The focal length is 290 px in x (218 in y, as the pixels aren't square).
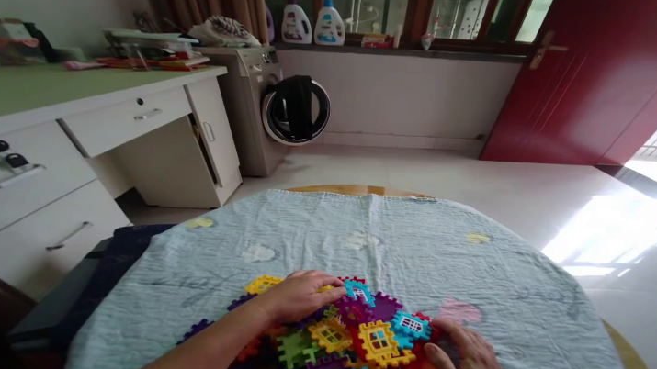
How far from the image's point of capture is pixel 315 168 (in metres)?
2.036

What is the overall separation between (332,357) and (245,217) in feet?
1.391

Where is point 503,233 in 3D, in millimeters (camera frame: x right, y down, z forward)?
(408, 151, 619)

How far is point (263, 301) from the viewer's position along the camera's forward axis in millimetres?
331

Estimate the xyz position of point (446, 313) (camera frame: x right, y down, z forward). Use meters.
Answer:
(0.188, 0.273, 0.418)

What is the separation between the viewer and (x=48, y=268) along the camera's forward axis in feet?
2.083

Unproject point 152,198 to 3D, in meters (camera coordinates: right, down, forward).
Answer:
(-0.846, 0.099, 1.474)

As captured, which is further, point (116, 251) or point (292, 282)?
point (116, 251)

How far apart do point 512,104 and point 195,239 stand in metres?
2.159

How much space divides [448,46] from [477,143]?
0.983 m

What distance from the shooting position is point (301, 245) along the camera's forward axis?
0.572m

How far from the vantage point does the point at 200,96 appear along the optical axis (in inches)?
45.69

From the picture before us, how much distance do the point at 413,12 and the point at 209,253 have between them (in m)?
2.175

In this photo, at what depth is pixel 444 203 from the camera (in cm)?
73.0

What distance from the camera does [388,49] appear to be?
1966 millimetres

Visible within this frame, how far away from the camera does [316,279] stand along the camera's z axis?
391 millimetres

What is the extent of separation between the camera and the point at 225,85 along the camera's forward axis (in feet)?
4.595

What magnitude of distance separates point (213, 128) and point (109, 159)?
48.6 centimetres

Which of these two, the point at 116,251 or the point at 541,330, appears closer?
the point at 541,330

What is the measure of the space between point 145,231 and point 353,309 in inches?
19.56
